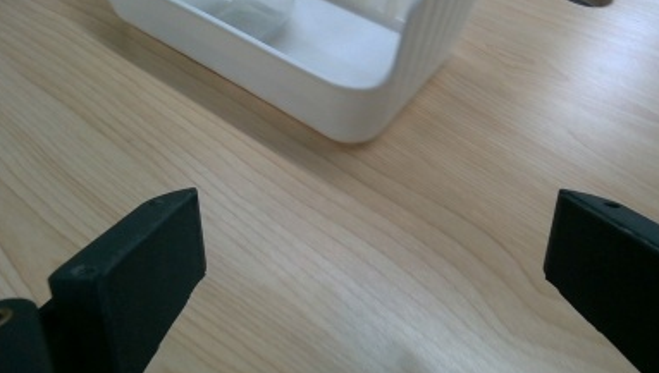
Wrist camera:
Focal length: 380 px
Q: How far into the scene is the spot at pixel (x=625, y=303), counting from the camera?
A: The range from the camera to the spot at pixel (x=625, y=303) is 7.1cm.
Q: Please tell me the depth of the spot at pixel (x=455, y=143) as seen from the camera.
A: The distance between the camera and the spot at pixel (x=455, y=143) comes out to 21.3cm.
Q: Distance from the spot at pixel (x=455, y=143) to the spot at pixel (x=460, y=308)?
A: The actual distance between the spot at pixel (x=460, y=308) and the spot at pixel (x=455, y=143) is close to 9.5cm.
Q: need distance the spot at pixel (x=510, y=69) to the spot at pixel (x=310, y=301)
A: Measured point to point, the spot at pixel (x=510, y=69) and the spot at pixel (x=310, y=301) are 20.8cm apart.
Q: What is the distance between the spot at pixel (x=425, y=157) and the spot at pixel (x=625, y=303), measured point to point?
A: Taking depth into account, the spot at pixel (x=425, y=157) and the spot at pixel (x=625, y=303) are 14.1cm apart.
